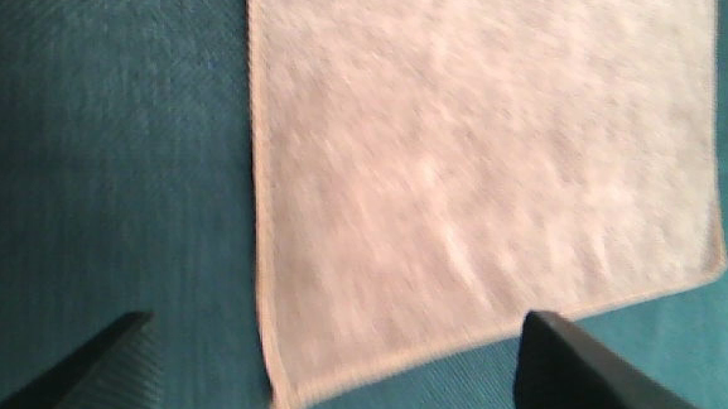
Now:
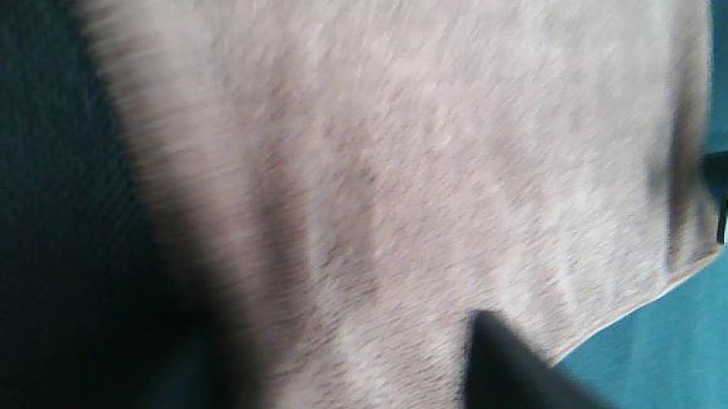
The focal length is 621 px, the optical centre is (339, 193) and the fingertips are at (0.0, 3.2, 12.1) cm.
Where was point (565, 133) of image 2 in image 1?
[603, 140]
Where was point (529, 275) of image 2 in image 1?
[574, 237]
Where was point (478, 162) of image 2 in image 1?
[539, 144]
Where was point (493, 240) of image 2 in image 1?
[549, 202]
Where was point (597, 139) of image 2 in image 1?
[628, 151]
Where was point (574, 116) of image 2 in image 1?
[610, 130]
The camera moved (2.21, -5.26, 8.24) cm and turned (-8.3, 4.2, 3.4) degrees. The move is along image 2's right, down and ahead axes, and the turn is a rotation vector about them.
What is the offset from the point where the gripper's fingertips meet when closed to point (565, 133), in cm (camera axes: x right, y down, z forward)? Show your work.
In image 1: (603, 140)
Lens distortion: small
Without the rotation = (603, 140) rotated by (8.3, -4.2, -3.4) degrees = (550, 36)
Disparity in y = 36 - 133 = -97 px
Pixels from centre = 36 - 193 = -157 px
Depth = (focal length * move down - pixels from centre * move ahead) / disparity = (621 * (-5.26) - (-157) * 8.24) / (-97) = (-3266.46 - (-1293.68)) / (-97) = -1972.78 / (-97) = 20.3 cm
Right of the camera = (x - centre x) * depth / focal length = (565 - 339) * 20.3 / 621 = 7.4 cm
Down from the camera = (y - centre y) * depth / focal length = (133 - 193) * 20.3 / 621 = -2.0 cm
Offset = (right, down, depth) - fingertips = (7.4, -2.0, 20.3) - (0.0, 3.2, 12.1) = (7.4, -5.2, 8.2) cm
Between the fingers? no
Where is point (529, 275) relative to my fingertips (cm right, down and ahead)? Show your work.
In image 1: (574, 237)
Lens distortion: small
Without the rotation = (574, 237) rotated by (8.3, -4.2, -3.4) degrees = (523, 135)
Disparity in y = 135 - 275 = -140 px
Pixels from centre = 135 - 193 = -58 px
Depth = (focal length * move down - pixels from centre * move ahead) / disparity = (621 * (-5.26) - (-58) * 8.24) / (-140) = (-3266.46 - (-477.92)) / (-140) = -2788.54 / (-140) = 19.9 cm
Right of the camera = (x - centre x) * depth / focal length = (529 - 339) * 19.9 / 621 = 6.1 cm
Down from the camera = (y - centre y) * depth / focal length = (275 - 193) * 19.9 / 621 = 2.6 cm
Offset = (right, down, depth) - fingertips = (6.1, 2.6, 19.9) - (0.0, 3.2, 12.1) = (6.1, -0.6, 7.8) cm
Between the fingers? no
